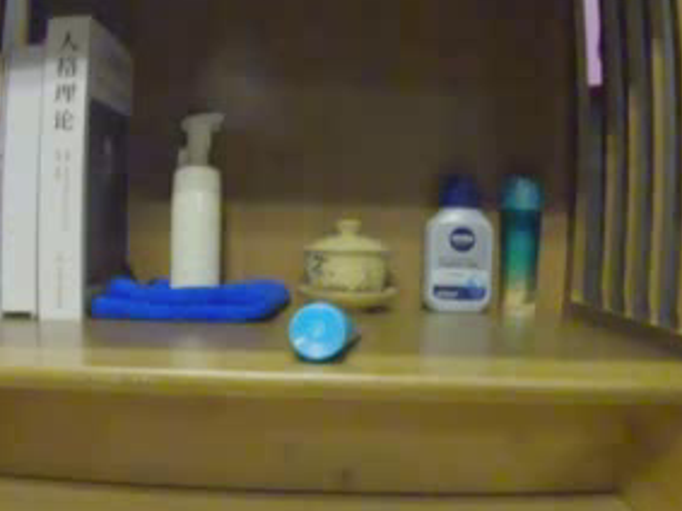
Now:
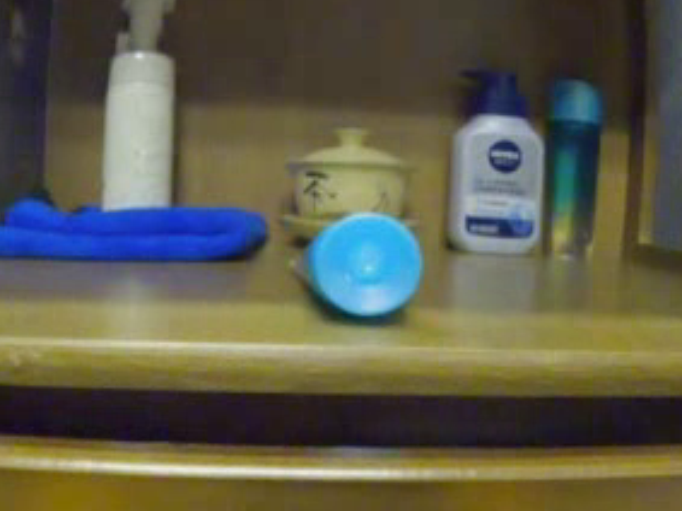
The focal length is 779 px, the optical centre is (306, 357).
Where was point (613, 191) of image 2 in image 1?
[553, 260]
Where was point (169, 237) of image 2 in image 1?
[217, 306]
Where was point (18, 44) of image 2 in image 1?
[108, 162]
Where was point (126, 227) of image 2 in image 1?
[188, 298]
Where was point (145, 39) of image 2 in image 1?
[199, 155]
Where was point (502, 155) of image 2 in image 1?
[460, 238]
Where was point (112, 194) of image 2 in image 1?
[177, 271]
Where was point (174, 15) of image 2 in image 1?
[219, 135]
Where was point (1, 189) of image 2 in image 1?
[102, 268]
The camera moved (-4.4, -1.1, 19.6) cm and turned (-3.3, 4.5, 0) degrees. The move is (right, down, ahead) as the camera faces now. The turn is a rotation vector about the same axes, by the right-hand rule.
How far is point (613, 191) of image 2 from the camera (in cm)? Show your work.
In image 1: (553, 260)
Lens distortion: too large to triangulate
Estimated depth ≈ 52.7 cm
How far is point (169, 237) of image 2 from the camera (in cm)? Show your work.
In image 1: (217, 306)
Lens distortion: too large to triangulate
Estimated depth ≈ 38.3 cm
